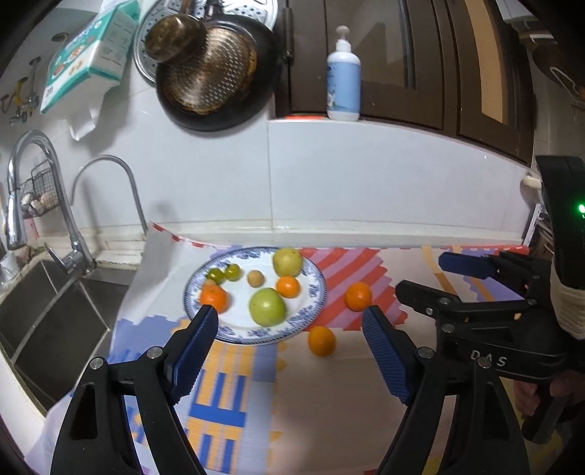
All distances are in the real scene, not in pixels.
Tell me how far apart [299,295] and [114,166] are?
1.580 ft

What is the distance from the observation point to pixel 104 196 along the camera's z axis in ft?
1.33

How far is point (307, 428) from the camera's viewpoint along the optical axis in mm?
164

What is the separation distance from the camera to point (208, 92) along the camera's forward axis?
0.878 feet

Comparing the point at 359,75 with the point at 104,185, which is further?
the point at 104,185

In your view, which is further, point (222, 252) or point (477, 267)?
point (222, 252)

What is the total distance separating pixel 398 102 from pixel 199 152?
0.40 metres

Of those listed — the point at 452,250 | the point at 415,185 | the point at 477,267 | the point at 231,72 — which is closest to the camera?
the point at 477,267

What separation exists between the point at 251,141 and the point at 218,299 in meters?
0.26

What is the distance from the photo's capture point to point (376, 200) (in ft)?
1.29

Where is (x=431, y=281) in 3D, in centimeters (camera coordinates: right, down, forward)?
(25.4, 6.0, 34.3)

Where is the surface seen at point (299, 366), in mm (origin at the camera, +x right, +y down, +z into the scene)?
(11, 134, 230)

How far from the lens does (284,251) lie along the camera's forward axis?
1.147ft

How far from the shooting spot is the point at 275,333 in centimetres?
26.0

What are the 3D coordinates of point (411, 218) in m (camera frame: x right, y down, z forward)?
(0.245, -0.061, 0.405)

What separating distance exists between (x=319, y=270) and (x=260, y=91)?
0.995 ft

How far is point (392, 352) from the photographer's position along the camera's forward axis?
0.236ft

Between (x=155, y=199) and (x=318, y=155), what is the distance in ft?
1.12

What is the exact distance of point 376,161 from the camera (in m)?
0.35

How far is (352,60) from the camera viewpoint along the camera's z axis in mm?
264

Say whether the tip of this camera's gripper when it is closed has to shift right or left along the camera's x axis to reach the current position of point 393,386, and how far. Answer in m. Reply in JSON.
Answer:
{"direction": "right", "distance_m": 0.039}

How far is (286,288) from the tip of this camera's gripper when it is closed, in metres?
0.19

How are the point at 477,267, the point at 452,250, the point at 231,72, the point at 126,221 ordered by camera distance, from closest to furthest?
1. the point at 477,267
2. the point at 231,72
3. the point at 452,250
4. the point at 126,221

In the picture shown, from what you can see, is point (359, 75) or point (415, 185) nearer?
point (359, 75)

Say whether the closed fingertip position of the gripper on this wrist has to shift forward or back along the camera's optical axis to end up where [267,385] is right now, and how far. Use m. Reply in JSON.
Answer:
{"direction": "forward", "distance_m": 0.078}

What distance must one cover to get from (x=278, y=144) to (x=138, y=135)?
0.29 meters

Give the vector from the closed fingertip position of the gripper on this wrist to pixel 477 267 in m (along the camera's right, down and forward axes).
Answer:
(0.154, -0.019, 0.006)
